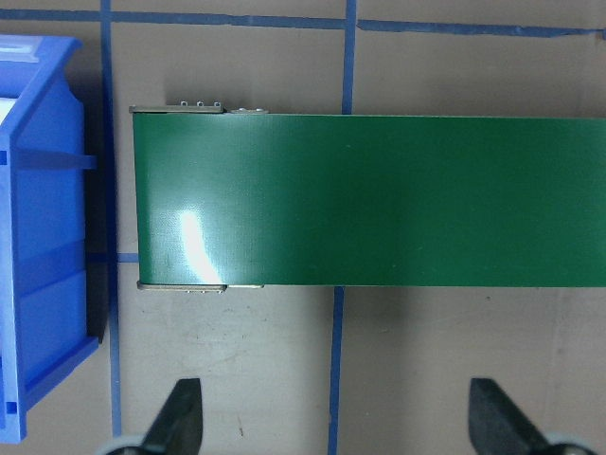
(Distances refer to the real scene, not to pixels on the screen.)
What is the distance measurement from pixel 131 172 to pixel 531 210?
38.8 cm

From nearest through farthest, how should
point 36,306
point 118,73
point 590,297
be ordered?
point 36,306 < point 118,73 < point 590,297

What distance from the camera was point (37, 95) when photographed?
0.344 metres

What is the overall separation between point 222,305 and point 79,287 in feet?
0.475

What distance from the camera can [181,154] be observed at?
377 mm

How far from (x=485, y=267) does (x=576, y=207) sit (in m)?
0.097

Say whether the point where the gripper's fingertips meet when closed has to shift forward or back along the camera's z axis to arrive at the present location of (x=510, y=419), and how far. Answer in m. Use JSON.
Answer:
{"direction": "back", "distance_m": 0.042}

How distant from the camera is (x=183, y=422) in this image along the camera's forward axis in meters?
0.123

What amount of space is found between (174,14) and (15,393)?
0.364 metres

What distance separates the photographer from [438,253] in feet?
1.284

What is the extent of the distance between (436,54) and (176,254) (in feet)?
1.046

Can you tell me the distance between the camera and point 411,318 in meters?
0.474

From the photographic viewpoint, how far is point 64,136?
0.401 m

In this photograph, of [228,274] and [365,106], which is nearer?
[228,274]

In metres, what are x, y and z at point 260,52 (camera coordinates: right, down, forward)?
(-0.046, -0.174, 0.437)

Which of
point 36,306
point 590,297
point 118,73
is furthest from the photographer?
point 590,297

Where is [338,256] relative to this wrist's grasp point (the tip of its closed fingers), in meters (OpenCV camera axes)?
(0.016, -0.032, 0.230)

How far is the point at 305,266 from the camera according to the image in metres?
0.391

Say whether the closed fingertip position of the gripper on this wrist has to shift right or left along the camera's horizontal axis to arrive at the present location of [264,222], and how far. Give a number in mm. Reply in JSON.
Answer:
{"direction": "left", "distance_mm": 49}

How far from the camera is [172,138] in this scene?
1.231 feet

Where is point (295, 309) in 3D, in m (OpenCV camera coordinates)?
(-0.012, 0.089, 0.471)

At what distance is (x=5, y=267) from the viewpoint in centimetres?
32.5

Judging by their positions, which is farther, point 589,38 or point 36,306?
point 589,38

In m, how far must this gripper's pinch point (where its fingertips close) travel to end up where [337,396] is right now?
0.348

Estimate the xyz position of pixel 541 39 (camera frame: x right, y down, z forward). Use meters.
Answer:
(0.235, -0.188, 0.439)

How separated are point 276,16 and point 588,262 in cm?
37.5

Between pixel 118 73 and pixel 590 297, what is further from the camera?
pixel 590 297
